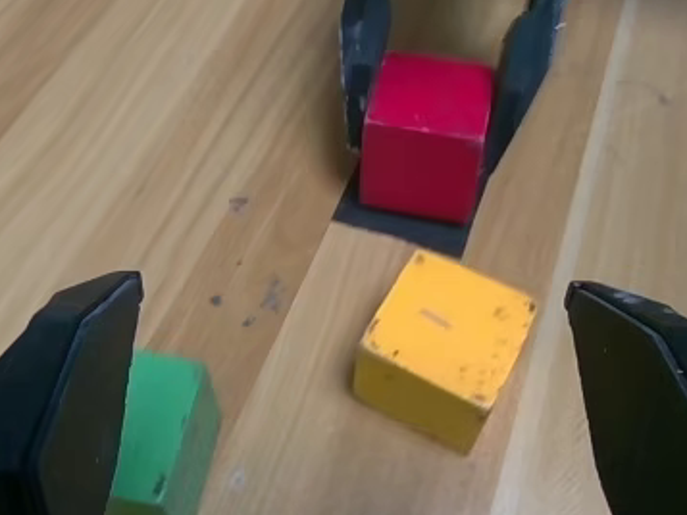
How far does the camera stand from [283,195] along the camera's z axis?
281 mm

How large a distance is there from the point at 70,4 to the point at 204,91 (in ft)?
0.291

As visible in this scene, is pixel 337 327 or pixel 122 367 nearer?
pixel 122 367

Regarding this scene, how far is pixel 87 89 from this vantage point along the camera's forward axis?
1.021 feet

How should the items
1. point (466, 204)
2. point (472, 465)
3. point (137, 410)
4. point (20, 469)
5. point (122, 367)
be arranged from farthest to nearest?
point (466, 204) → point (472, 465) → point (137, 410) → point (122, 367) → point (20, 469)

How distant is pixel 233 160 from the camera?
0.291 m

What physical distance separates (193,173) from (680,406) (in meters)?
0.224

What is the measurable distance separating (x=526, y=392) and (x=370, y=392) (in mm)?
50

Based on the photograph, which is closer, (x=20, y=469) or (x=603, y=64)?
(x=20, y=469)

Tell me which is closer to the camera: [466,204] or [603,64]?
[466,204]

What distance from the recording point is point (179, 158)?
0.291m

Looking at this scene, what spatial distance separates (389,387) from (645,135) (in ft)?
0.524

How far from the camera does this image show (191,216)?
0.274 meters

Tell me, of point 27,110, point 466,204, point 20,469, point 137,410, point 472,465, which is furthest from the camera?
point 27,110

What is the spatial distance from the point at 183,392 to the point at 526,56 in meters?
0.153

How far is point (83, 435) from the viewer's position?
9.1 centimetres

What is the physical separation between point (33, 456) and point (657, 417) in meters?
0.073

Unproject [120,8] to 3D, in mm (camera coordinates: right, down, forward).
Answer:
(-102, -113, 342)

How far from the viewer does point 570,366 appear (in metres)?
0.243

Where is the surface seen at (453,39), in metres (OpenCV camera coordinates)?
(0.047, -0.095, 0.333)

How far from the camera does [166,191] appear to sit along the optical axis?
0.281m

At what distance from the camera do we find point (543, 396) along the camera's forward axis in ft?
0.777

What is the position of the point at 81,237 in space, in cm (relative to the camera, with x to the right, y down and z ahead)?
(-9.4, -0.7, 26.8)
